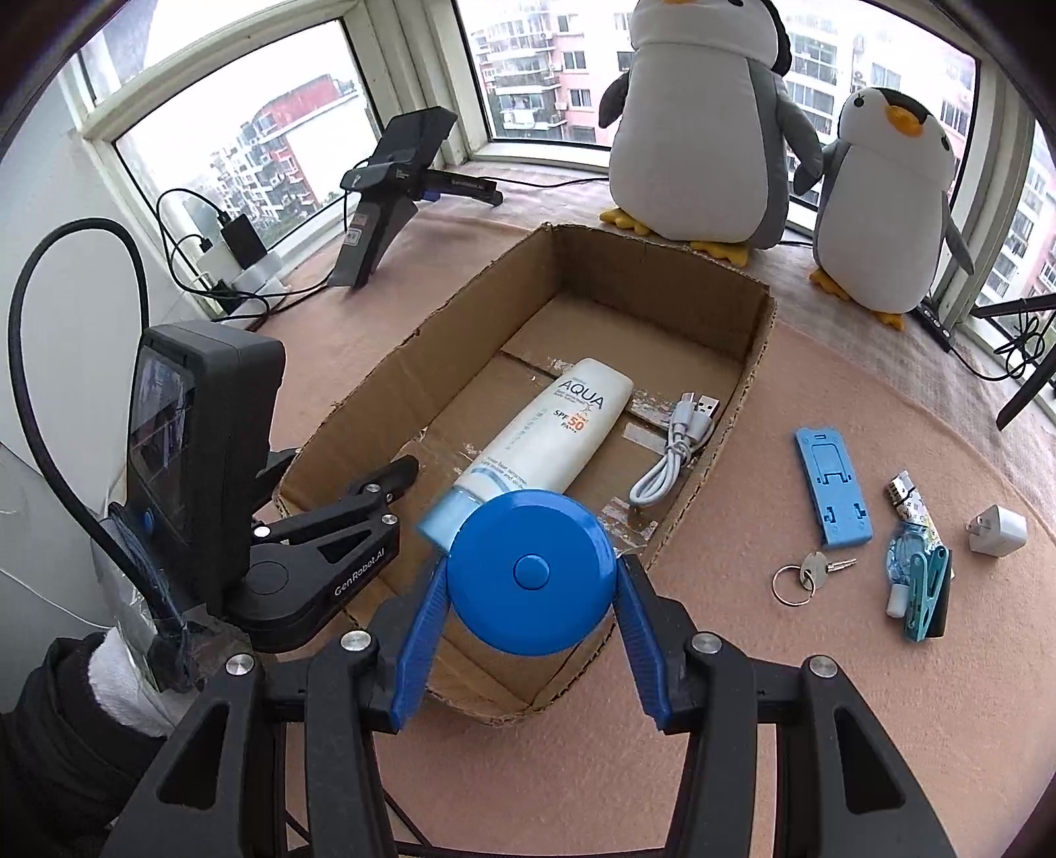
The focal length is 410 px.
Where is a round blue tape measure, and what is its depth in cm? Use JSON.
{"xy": [533, 561], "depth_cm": 11.0}
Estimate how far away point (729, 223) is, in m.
0.28
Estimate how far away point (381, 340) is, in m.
0.32
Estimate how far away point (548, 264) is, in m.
0.27
